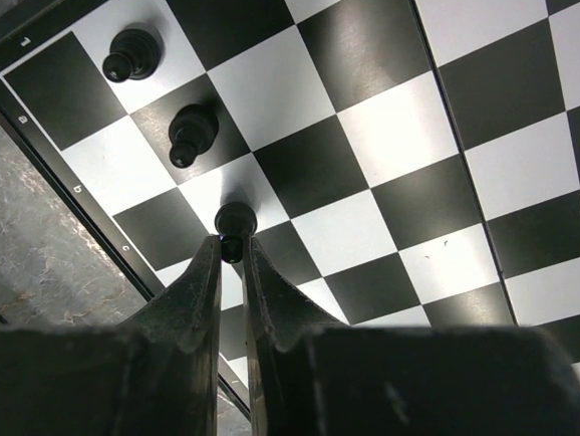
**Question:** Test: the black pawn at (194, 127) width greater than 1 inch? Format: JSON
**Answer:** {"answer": false}

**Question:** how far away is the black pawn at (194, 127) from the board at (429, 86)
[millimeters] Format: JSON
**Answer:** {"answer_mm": 76}

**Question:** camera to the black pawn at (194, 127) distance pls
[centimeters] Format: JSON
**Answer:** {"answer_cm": 14.2}

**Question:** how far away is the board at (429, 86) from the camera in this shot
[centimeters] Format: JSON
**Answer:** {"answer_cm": 13.6}

